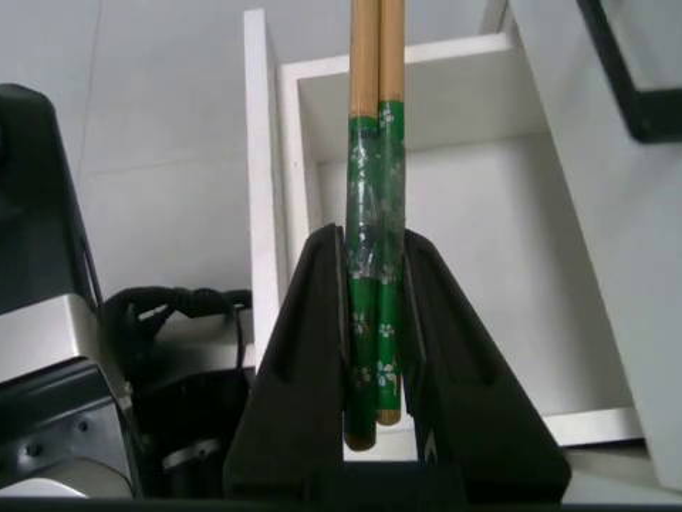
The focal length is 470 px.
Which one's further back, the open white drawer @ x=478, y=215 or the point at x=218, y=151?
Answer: the point at x=218, y=151
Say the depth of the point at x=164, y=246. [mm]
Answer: 900 millimeters
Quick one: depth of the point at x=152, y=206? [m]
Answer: 0.93 meters
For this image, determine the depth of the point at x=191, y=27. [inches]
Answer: 43 inches
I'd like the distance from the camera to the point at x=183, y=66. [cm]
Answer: 104 centimeters
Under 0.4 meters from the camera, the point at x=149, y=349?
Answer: no
